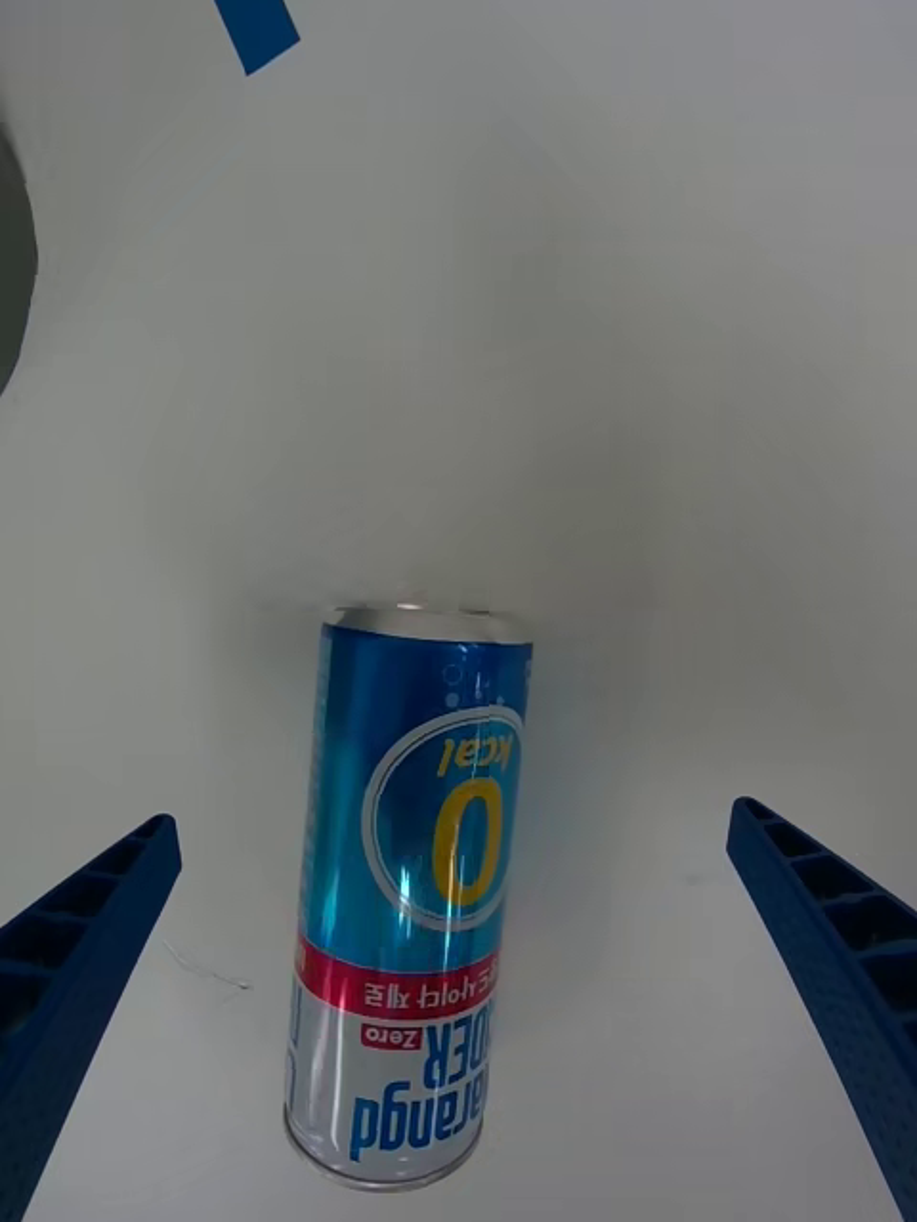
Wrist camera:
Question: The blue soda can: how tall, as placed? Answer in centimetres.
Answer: 5.2

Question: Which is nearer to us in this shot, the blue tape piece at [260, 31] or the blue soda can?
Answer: blue soda can

